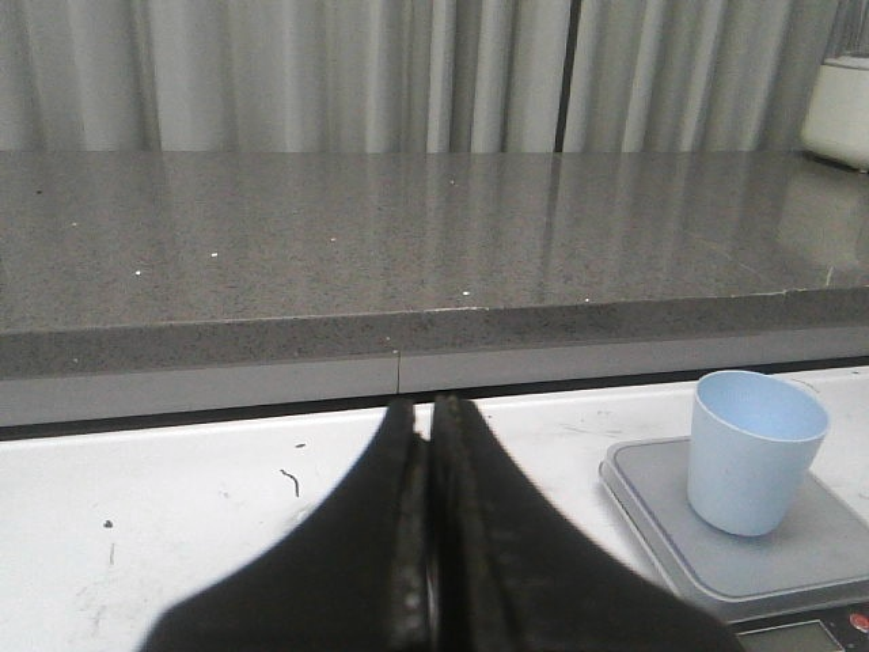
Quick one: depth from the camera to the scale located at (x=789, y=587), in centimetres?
Around 38.9 centimetres.
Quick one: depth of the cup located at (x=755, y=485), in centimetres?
Around 39.7 centimetres.
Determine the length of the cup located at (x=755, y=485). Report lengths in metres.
Somewhere around 0.103 metres.
